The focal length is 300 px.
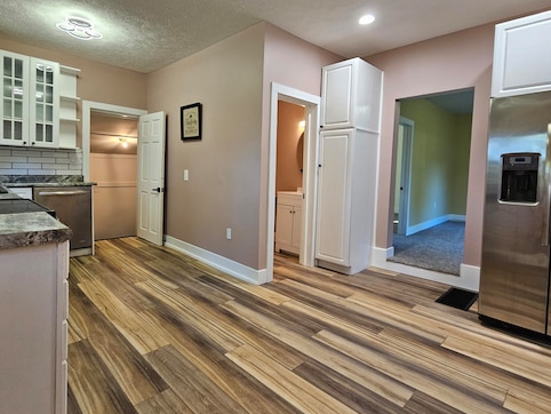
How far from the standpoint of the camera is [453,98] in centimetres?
574

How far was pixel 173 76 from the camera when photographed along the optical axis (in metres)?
3.96

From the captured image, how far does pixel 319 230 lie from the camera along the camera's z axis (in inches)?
142

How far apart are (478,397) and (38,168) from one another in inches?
186

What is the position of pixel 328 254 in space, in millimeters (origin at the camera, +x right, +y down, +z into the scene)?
(590, 526, 3547)

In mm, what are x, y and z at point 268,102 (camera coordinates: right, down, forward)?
(-84, -1039, 2889)

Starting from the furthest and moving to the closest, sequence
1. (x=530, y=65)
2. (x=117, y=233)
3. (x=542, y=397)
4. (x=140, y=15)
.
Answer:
(x=117, y=233)
(x=140, y=15)
(x=530, y=65)
(x=542, y=397)

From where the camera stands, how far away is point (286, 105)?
15.4 feet

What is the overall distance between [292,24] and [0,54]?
3.13 m

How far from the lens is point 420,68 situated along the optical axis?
3325 millimetres

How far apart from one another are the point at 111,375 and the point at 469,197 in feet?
11.0

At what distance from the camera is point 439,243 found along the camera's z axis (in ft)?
16.3

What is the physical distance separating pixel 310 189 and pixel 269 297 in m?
1.40

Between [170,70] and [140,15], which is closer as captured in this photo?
[140,15]

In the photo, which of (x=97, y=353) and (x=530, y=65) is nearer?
(x=97, y=353)

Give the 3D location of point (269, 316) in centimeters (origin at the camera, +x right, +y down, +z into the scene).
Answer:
(-6, 85, 244)

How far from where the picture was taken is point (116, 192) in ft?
15.5

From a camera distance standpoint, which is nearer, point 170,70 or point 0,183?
point 0,183

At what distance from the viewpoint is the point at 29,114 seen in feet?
10.6

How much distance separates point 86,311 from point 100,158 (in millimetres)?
3195

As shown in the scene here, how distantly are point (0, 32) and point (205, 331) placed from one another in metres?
3.86

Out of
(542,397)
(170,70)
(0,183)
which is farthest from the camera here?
(170,70)

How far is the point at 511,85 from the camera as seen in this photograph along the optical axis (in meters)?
2.29
